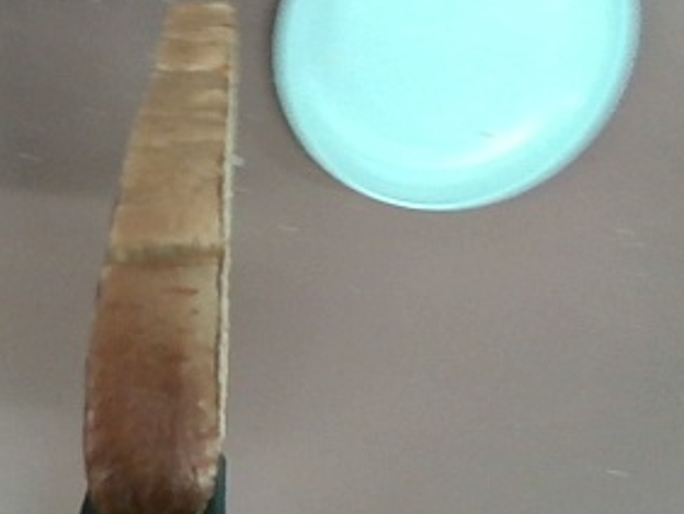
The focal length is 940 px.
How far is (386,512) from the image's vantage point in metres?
0.71

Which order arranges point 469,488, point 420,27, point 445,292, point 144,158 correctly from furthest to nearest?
point 469,488, point 445,292, point 420,27, point 144,158

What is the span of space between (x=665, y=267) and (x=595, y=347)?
0.07 meters

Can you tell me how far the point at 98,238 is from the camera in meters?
0.56

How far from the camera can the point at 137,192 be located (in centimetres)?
14.6

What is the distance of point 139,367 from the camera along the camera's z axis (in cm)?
12.7

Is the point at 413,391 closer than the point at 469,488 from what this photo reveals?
Yes

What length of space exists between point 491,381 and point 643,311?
11.2cm

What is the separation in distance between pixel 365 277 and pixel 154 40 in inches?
8.08

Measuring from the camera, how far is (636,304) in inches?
26.11

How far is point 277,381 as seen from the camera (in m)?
0.64

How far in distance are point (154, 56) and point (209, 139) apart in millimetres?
384

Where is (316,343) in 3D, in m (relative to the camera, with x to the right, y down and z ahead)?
(-0.018, 0.055, 0.629)

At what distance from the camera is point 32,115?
512mm

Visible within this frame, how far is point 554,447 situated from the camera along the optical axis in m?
0.71

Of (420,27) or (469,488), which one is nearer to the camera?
(420,27)

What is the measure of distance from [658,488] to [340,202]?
1.152ft

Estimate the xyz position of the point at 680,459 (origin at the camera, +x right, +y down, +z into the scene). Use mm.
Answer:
(242, 144, 741)

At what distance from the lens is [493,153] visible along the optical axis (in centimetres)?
57.8

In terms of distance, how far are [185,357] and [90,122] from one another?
42.2cm

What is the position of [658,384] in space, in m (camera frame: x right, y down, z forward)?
(0.217, 0.086, 0.701)

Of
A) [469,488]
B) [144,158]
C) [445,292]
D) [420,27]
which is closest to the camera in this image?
[144,158]
